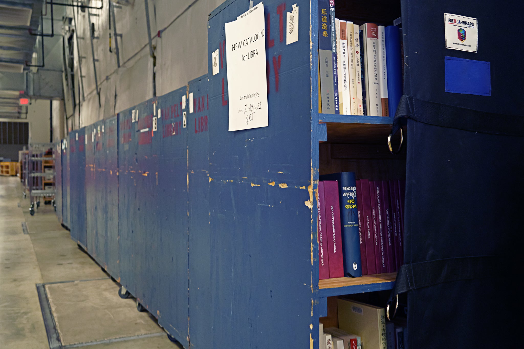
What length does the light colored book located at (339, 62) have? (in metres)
about 0.20 m
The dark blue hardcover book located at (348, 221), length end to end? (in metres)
about 0.23 m
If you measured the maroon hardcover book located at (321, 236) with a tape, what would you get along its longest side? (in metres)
about 0.21 m
